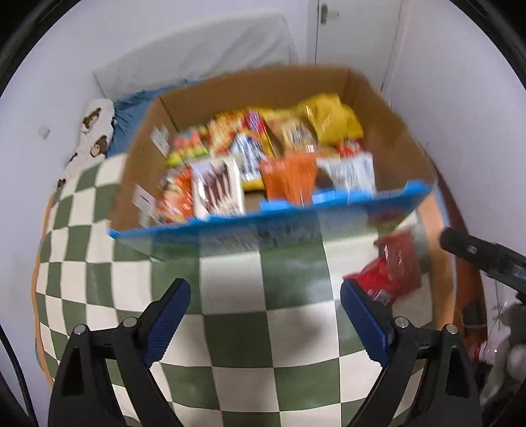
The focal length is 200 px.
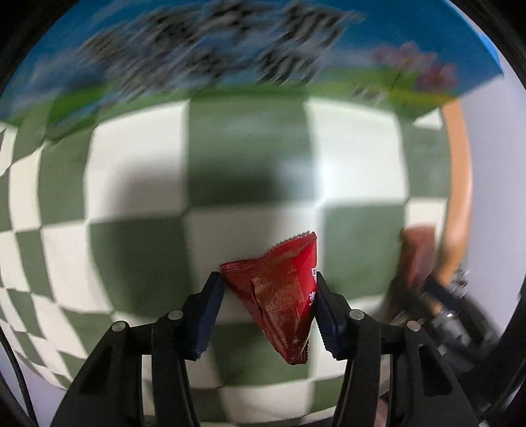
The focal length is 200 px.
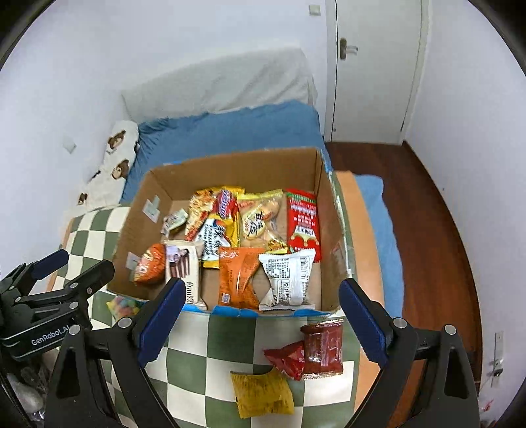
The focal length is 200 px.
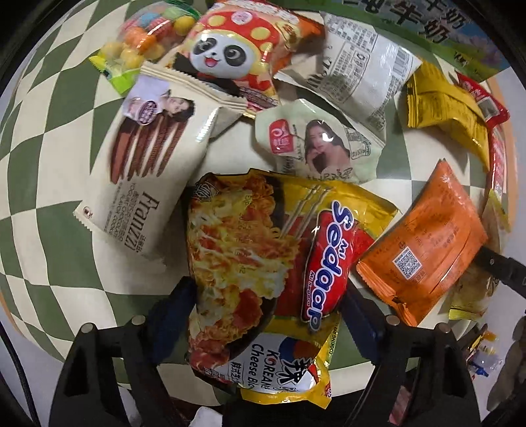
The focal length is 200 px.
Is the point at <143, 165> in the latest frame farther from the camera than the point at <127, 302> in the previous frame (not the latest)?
nope
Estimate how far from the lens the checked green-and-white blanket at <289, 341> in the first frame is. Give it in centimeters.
19.7
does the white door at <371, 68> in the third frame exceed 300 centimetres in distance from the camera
nope
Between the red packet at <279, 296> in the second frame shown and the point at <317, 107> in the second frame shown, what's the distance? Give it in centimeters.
11.2
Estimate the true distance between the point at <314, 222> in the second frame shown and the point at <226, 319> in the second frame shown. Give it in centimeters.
8.2
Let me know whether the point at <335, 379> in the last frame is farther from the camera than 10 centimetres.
yep
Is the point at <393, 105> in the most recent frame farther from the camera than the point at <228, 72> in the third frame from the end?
yep
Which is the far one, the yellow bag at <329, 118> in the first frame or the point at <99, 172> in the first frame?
point at <99, 172> in the first frame
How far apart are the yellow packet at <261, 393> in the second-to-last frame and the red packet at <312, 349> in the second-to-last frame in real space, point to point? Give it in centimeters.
9.7
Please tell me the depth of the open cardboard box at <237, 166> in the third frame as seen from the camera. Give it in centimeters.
34.0
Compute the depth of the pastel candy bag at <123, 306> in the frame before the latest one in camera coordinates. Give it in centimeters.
30.3
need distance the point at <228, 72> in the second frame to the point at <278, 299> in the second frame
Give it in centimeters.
11.1
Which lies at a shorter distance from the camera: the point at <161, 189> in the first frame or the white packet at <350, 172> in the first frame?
white packet at <350, 172> in the first frame
